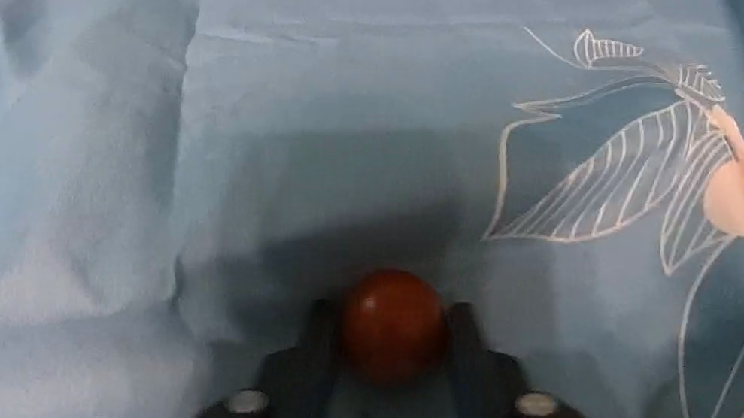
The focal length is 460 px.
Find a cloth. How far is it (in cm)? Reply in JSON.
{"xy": [228, 56], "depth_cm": 16.5}
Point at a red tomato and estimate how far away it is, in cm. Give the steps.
Pixel: (395, 325)
Endpoints: (380, 270), (404, 381)
Span in the image = sqrt((404 - 380)^2 + (381 - 270)^2) = 114 px
Real span ≈ 2.8 cm
Depth = focal length * real span / span in the image = 460 * 2.8 / 114 = 11.3 cm
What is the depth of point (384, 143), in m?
0.133
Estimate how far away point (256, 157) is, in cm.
12.8
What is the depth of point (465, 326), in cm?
10.5
